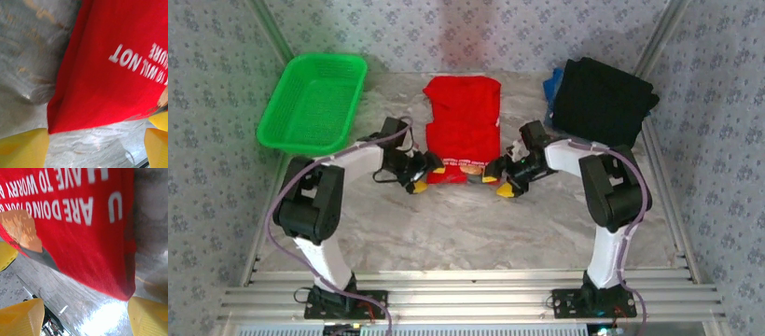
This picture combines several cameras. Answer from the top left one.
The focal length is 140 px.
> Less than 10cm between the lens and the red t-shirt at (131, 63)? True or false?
True.
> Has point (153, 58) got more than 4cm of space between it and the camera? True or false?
True.
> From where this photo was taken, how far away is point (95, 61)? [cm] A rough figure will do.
7cm.
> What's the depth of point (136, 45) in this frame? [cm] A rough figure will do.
8cm.
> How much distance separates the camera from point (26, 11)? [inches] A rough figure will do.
3in.
